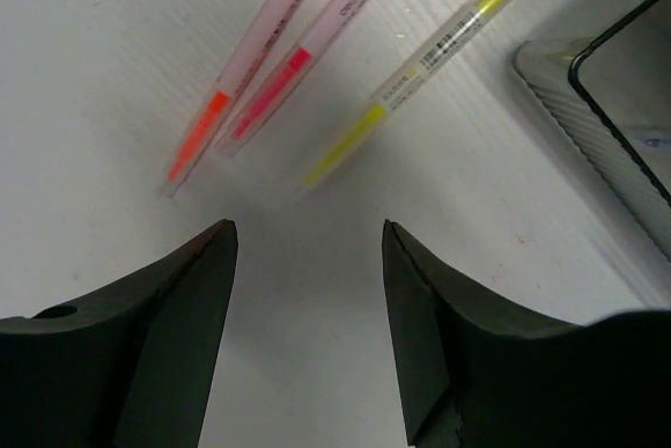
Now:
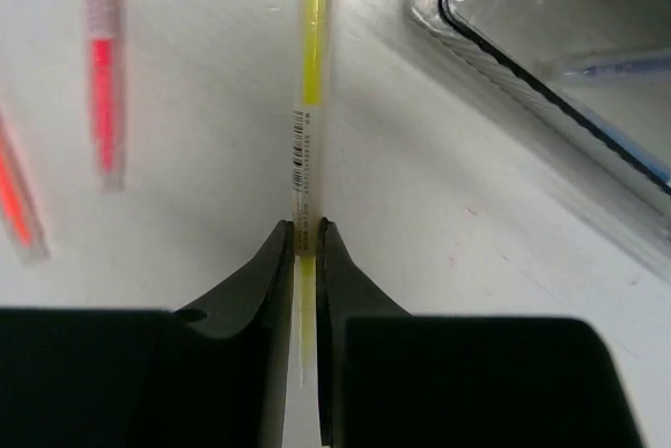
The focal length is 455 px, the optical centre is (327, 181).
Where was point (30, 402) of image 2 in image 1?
on the gripper
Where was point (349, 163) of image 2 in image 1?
[428, 178]
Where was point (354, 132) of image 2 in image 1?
[438, 152]
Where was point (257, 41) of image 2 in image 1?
[378, 58]
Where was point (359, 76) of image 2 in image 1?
[455, 106]
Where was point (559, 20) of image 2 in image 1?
[633, 94]
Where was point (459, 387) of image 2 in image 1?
on the gripper
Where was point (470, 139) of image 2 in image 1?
[534, 178]
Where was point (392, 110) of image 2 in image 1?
[475, 140]
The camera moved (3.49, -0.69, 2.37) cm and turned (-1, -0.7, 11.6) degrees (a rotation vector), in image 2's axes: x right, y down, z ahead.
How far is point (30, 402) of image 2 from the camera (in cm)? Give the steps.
Match in image 1: it moves with the camera, so can't triangulate
Depth by eye ≈ 3.1 cm
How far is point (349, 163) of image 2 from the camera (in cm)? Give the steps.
Match in image 1: (428, 178)
Lens distortion: small
With the camera's turn undone = (428, 178) rotated by (1, 0.7, -11.6) degrees = (430, 149)
Disparity in x = 430 - 349 = 81 px
Pixels from centre = 430 - 327 = 103 px
Depth = (focal length · move right - pixels from centre · move ahead) / disparity = (455 · 3.49 - 103 · 2.37) / 81 = (1587.95 - 244.11) / 81 = 1343.84 / 81 = 16.6 cm
